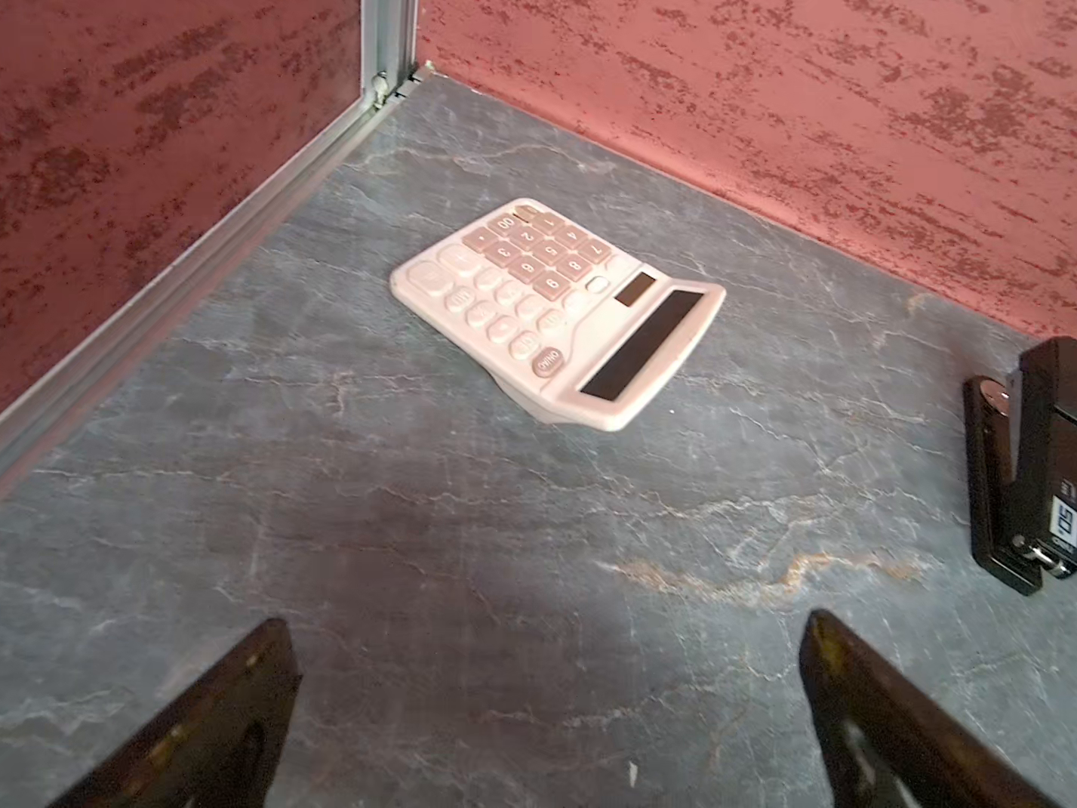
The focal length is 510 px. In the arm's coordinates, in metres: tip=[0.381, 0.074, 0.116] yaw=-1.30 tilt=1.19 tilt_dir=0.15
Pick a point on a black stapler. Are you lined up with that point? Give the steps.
Black stapler: at (1032, 467)
Spot straight below the gripper: (462, 717)
Error right in the image: about 0.293 m
Error up in the image: about 0.109 m
Image right, in the arm's axes = (cos(yaw), sin(yaw)) = (cos(-1.30), sin(-1.30)) = (0.267, -0.964)
Image up, in the arm's axes = (-sin(yaw), cos(yaw)) = (0.964, 0.267)
Move = error right * image right + error up * image up = 0.293 * (0.267, -0.964) + 0.109 * (0.964, 0.267) = (0.183, -0.253) m
Target = tip + move = (0.381, 0.074) + (0.183, -0.253) = (0.564, -0.179) m
Distance to move = sqrt(0.183^2 + (-0.253)^2) = 0.312 m
Lined up (within 0.02 m)? 0.312 >= 0.02, so no
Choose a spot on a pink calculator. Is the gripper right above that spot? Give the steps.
Pink calculator: at (556, 310)
Spot straight below the gripper: (462, 717)
Error right in the image: about 0.027 m
Error up in the image: about 0.160 m
Image right, in the arm's axes = (cos(yaw), sin(yaw)) = (cos(-1.30), sin(-1.30)) = (0.267, -0.964)
Image up, in the arm's axes = (-sin(yaw), cos(yaw)) = (0.964, 0.267)
Move = error right * image right + error up * image up = 0.027 * (0.267, -0.964) + 0.160 * (0.964, 0.267) = (0.161, 0.017) m
Target = tip + move = (0.381, 0.074) + (0.161, 0.017) = (0.542, 0.091) m
Distance to move = sqrt(0.161^2 + 0.017^2) = 0.162 m
Lined up (within 0.02 m)? 0.162 >= 0.02, so no
